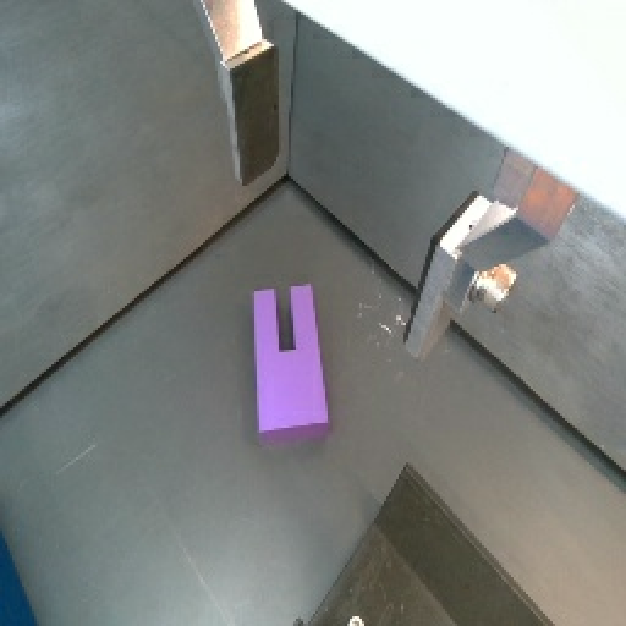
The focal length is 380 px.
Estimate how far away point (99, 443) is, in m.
0.295
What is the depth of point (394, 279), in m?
0.368
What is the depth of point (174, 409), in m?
0.308
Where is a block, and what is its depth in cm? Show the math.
Position in the image: (289, 382)
Edge pixels: (257, 367), (318, 360)
Size in pixels = sqrt((318 - 257)^2 + (367 - 360)^2) = 61 px
True size: about 4.8 cm
Depth = focal length * true size / size in pixels = 380 * 4.8 / 61 = 29.9 cm
